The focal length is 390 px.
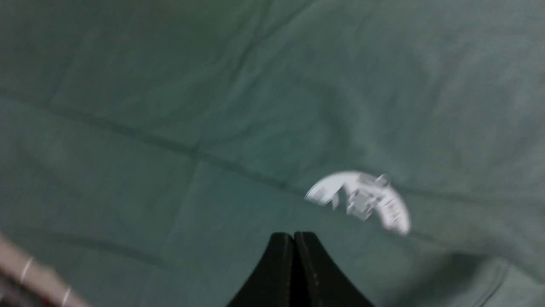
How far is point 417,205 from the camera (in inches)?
11.58

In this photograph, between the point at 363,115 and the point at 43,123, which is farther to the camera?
the point at 43,123

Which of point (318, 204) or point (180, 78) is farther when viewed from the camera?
point (180, 78)

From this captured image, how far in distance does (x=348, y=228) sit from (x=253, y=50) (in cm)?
18.3

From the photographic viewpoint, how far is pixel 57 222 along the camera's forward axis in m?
0.35

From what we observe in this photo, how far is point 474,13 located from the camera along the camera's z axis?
1.072 feet

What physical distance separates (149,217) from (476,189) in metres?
0.26

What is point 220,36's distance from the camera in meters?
0.37

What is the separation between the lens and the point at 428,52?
1.071ft

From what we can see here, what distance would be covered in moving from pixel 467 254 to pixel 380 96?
0.14 m

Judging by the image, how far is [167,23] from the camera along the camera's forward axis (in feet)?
1.27

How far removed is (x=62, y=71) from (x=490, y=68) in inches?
15.82

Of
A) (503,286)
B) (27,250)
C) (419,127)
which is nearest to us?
(503,286)

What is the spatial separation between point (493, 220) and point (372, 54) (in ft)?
0.54

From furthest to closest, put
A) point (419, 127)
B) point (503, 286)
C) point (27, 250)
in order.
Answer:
point (27, 250), point (419, 127), point (503, 286)

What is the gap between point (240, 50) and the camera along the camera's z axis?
0.36 m

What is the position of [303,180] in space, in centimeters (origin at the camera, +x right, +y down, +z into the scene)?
(1.8, 1.6, 31.3)

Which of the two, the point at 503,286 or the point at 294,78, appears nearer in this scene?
the point at 503,286

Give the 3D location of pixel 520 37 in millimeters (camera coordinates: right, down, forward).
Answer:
(194, -100, 314)

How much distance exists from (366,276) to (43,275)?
281mm

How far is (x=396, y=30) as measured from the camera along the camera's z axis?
0.34 metres

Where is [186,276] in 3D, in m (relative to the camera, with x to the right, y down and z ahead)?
(-0.076, 0.094, 0.312)

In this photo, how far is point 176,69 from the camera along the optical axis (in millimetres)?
369
